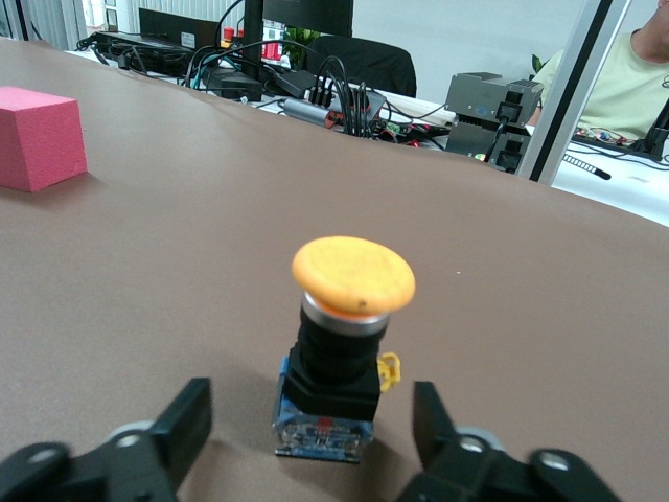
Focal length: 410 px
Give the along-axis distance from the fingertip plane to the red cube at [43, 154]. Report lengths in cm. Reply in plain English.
The remaining forward travel before the fingers are even with the red cube at [43, 154] is 14.2 centimeters.

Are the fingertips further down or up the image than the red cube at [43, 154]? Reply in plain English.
The fingertips are further down in the image.

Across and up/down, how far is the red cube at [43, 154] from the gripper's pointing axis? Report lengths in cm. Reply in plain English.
The sideways and vertical offset from the gripper's axis to the red cube at [43, 154] is 20.7 centimeters to the left and 12.5 centimeters up.

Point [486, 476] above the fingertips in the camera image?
No.

